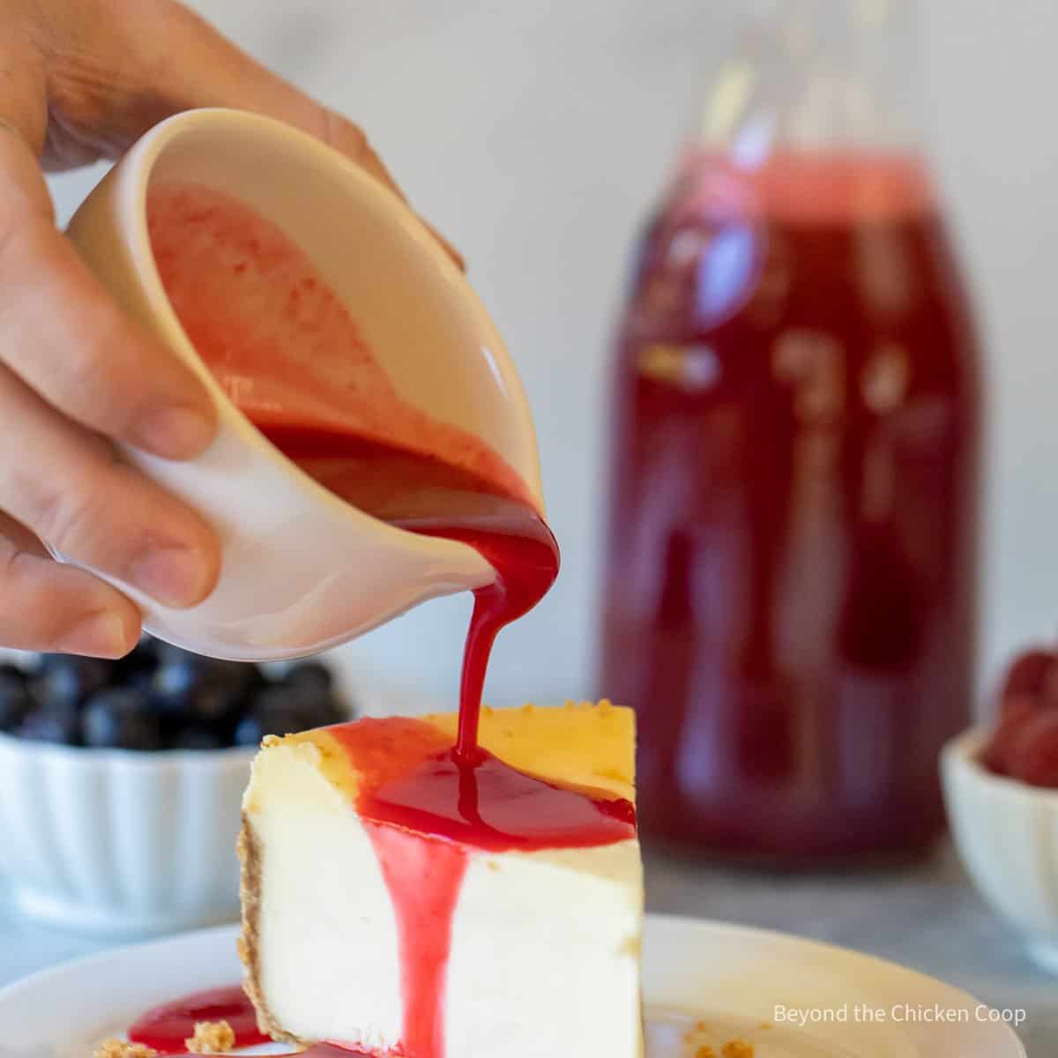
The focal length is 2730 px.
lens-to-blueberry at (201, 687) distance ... 0.46 metres
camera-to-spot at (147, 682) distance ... 0.46 metres
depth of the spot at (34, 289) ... 0.31 metres
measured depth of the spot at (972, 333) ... 0.49 metres
